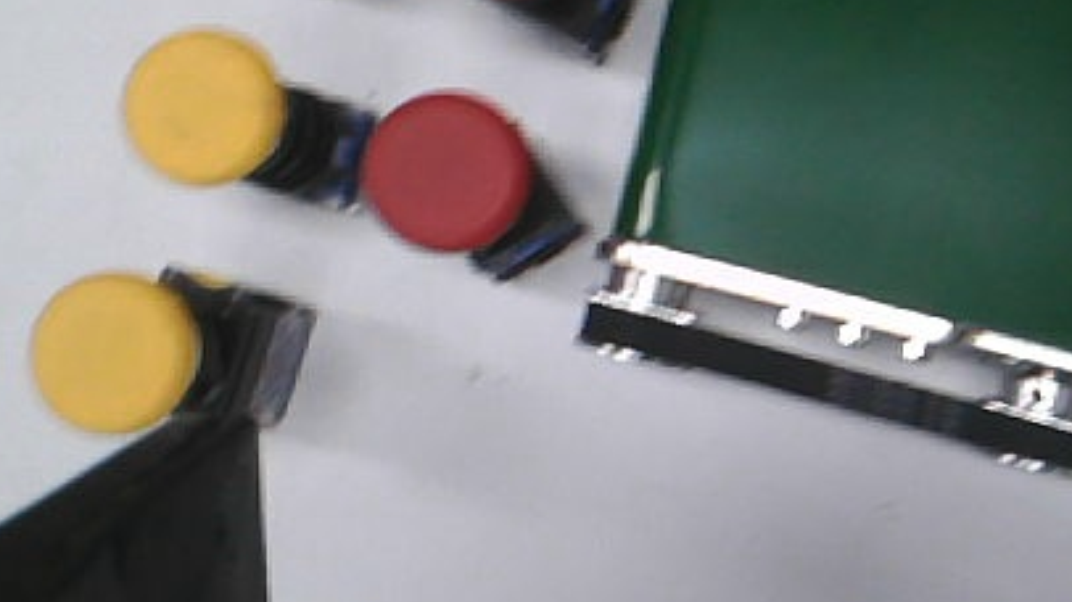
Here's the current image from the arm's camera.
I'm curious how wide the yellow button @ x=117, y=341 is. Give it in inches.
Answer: ~1.5 in.
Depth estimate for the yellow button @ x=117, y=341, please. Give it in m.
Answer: ~0.293 m.
